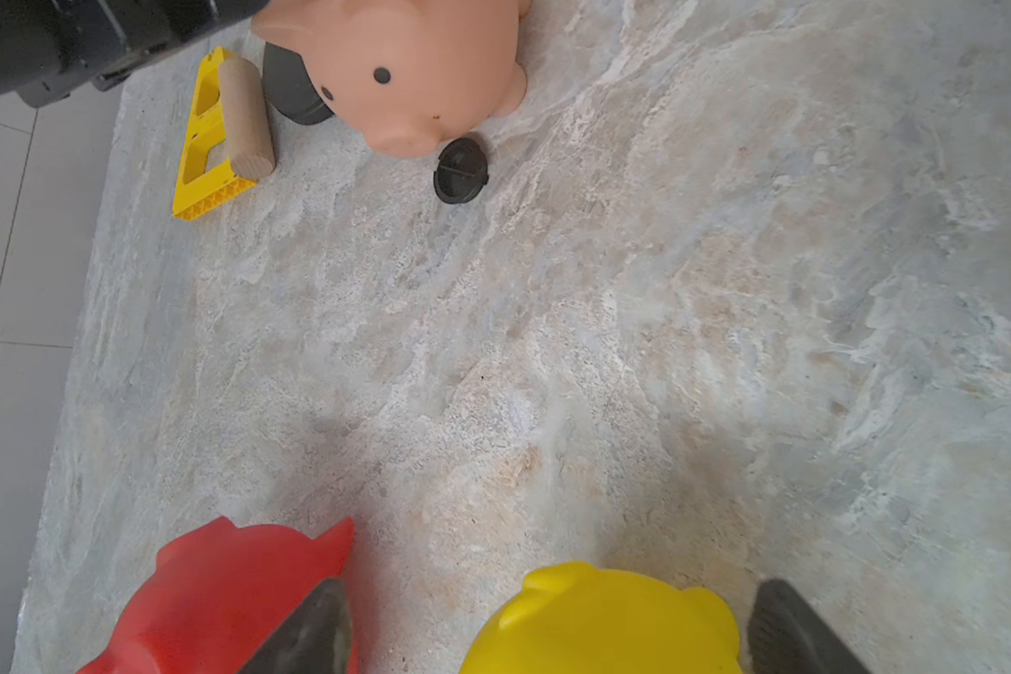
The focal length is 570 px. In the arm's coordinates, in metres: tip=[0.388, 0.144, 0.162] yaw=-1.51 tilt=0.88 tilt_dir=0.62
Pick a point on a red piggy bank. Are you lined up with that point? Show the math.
Red piggy bank: pixel (231, 578)
Spot straight below the gripper: (762, 513)
Gap right in the image ≈ -0.224 m
Gap up in the image ≈ -0.035 m
Image right, in the arm's axes = (cos(yaw), sin(yaw)) = (cos(-1.51), sin(-1.51)) = (0.061, -0.998)
Image up, in the arm's axes = (-sin(yaw), cos(yaw)) = (0.998, 0.061)
Move = gap right * image right + gap up * image up = -0.224 * (0.061, -0.998) + (-0.035) * (0.998, 0.061) = (-0.049, 0.221) m
New position = tip + move = (0.388, 0.144) + (-0.049, 0.221) = (0.339, 0.365) m
Distance to move = sqrt((-0.049)^2 + 0.221^2) = 0.226 m
Lined up (within 0.02 m)? 0.226 >= 0.02, so no
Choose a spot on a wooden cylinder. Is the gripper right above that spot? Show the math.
Wooden cylinder: pixel (248, 139)
Spot straight below the gripper: (762, 513)
Gap right in the image ≈ -0.336 m
Gap up in the image ≈ 0.219 m
Image right, in the arm's axes = (cos(yaw), sin(yaw)) = (cos(-1.51), sin(-1.51)) = (0.061, -0.998)
Image up, in the arm's axes = (-sin(yaw), cos(yaw)) = (0.998, 0.061)
Move = gap right * image right + gap up * image up = -0.336 * (0.061, -0.998) + 0.219 * (0.998, 0.061) = (0.198, 0.349) m
New position = tip + move = (0.388, 0.144) + (0.198, 0.349) = (0.586, 0.493) m
Distance to move = sqrt(0.198^2 + 0.349^2) = 0.401 m
Lined up (within 0.02 m)? 0.401 >= 0.02, so no
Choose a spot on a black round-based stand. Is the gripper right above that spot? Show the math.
Black round-based stand: pixel (463, 165)
Spot straight below the gripper: (762, 513)
Gap right in the image ≈ -0.142 m
Gap up in the image ≈ 0.160 m
Image right, in the arm's axes = (cos(yaw), sin(yaw)) = (cos(-1.51), sin(-1.51)) = (0.061, -0.998)
Image up, in the arm's axes = (-sin(yaw), cos(yaw)) = (0.998, 0.061)
Move = gap right * image right + gap up * image up = -0.142 * (0.061, -0.998) + 0.160 * (0.998, 0.061) = (0.151, 0.151) m
New position = tip + move = (0.388, 0.144) + (0.151, 0.151) = (0.539, 0.295) m
Distance to move = sqrt(0.151^2 + 0.151^2) = 0.214 m
Lined up (within 0.02 m)? 0.214 >= 0.02, so no
